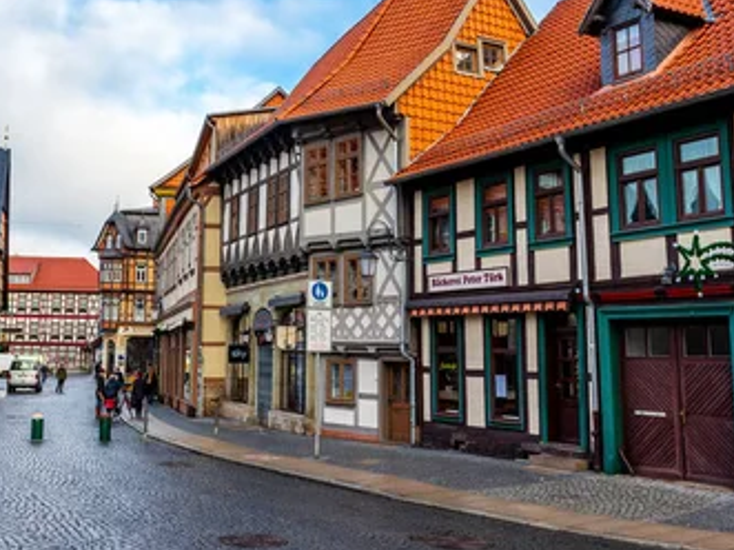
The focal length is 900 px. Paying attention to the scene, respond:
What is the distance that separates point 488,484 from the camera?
15.1m

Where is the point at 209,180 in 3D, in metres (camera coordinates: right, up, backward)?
(-5.55, 3.32, -31.35)

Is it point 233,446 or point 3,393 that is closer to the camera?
point 233,446

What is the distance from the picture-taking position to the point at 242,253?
28.2 meters

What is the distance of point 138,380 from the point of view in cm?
2994

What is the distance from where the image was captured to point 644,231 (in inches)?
623

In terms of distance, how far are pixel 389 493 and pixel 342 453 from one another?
566cm

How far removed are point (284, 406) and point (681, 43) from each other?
1452cm

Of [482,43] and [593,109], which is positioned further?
[482,43]

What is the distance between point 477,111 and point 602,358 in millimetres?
7681

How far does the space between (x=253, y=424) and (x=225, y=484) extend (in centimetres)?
1222

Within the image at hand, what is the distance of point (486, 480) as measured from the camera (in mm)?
15630

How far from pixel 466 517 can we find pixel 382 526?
1.48m

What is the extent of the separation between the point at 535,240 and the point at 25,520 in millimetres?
10861

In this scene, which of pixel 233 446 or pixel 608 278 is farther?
pixel 233 446

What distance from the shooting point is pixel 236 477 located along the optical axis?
16074 mm

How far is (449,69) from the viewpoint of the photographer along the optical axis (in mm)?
22667

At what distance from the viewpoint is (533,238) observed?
1810 cm

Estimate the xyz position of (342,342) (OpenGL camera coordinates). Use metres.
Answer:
(-0.63, -1.67, -22.68)

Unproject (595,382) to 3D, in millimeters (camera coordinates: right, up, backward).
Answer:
(4043, -1895, -16770)

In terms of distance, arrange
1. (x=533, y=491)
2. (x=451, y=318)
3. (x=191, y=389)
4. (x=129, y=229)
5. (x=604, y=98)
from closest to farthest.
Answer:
(x=533, y=491)
(x=604, y=98)
(x=451, y=318)
(x=191, y=389)
(x=129, y=229)

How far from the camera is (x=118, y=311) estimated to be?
75.6 m

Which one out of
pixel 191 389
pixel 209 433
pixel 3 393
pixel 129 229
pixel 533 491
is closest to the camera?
pixel 533 491
